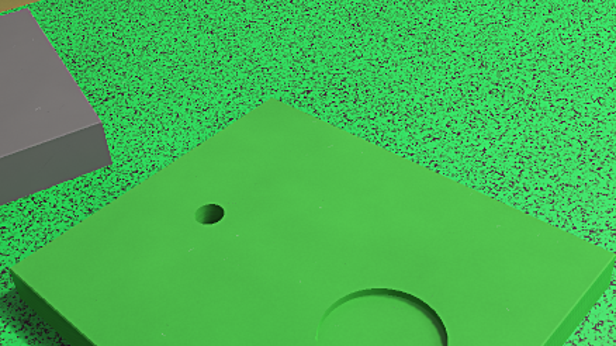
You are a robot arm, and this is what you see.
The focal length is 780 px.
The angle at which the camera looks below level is 39 degrees.
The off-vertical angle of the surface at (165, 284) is 90 degrees.
